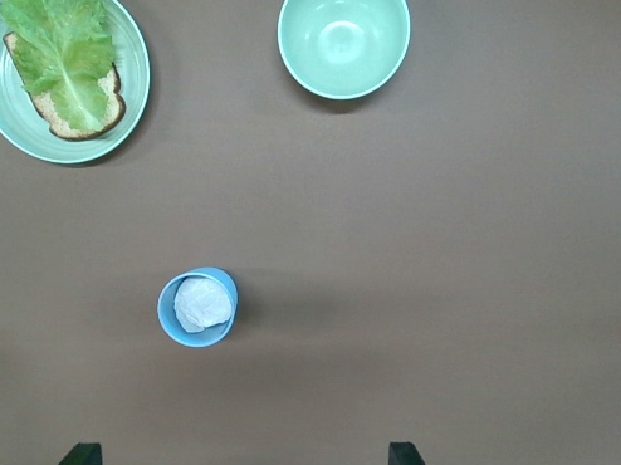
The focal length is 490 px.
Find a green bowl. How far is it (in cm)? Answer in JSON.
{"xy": [345, 19], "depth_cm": 53.6}
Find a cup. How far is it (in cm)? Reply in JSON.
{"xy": [211, 334], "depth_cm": 53.5}
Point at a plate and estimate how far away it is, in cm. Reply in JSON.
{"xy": [4, 98], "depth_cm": 56.1}
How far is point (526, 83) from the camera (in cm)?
54.9
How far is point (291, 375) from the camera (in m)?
0.618
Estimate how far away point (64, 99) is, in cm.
54.1
